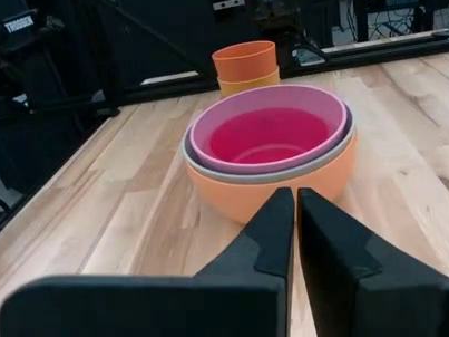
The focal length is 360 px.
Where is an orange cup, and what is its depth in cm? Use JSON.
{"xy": [246, 61], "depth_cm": 43.2}
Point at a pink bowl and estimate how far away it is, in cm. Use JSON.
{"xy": [275, 125], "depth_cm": 40.8}
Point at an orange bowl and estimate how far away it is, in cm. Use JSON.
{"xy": [238, 199], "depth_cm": 30.3}
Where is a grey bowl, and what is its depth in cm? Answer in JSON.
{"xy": [265, 179], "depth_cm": 28.5}
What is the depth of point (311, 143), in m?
0.386
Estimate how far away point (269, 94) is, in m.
0.404
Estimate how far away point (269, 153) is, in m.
0.407
